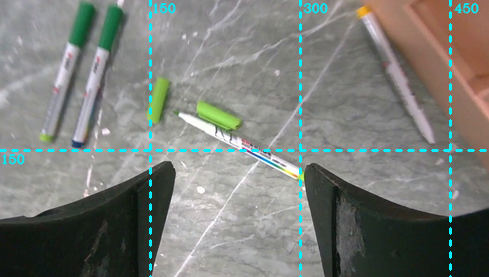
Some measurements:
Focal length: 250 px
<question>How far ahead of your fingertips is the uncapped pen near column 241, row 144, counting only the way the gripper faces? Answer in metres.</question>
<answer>About 0.063m.</answer>
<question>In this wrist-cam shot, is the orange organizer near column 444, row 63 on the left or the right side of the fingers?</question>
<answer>Right!</answer>
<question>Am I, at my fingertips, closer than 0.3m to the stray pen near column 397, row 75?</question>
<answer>yes</answer>
